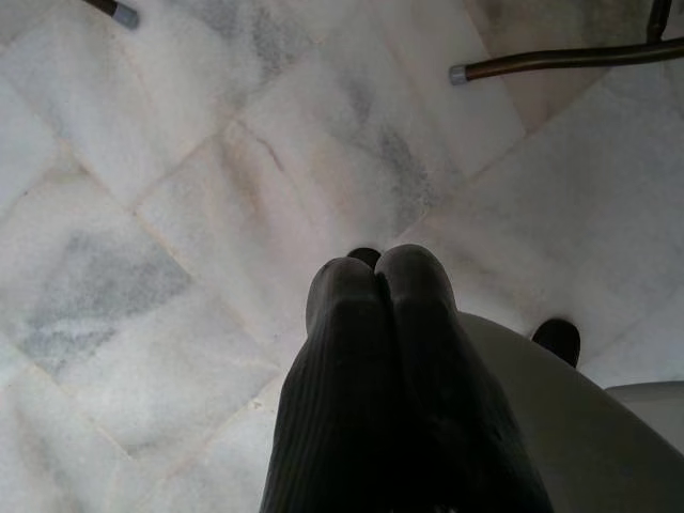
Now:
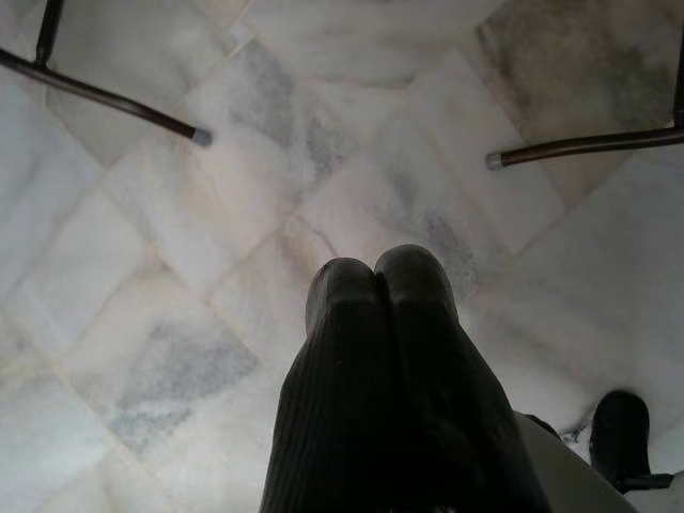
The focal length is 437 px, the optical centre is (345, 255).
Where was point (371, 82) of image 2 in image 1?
out of view
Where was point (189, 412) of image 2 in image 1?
[113, 331]
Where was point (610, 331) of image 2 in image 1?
[555, 261]
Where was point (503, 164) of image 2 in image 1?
[467, 77]
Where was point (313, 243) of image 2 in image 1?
[256, 152]
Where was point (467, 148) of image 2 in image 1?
[430, 57]
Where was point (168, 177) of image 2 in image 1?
[85, 64]
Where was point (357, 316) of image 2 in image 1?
on the gripper
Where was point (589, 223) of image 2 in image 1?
[547, 150]
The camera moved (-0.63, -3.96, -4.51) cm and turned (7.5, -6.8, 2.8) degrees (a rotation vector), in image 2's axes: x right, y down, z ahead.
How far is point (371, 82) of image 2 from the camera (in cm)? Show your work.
Same point in image 1: out of view, so can't triangulate
Estimated depth: about 71.1 cm
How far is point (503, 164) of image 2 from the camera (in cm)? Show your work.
Same point in image 1: (467, 77)
Lens distortion: small
Corrected for the turn = (467, 77) rotated by (-7.5, 6.8, -2.8) degrees = (511, 128)
Parallax in y = 128 - 164 = -36 px
Pixels from centre = 128 - 255 = -127 px
Depth = (focal length * move down - pixels from centre * move ahead) / parallax = (437 * (-3.96) - (-127) * (-4.51)) / (-36) = (-1730.52 - 572.77) / (-36) = -2303.29 / (-36) = 64.0 cm
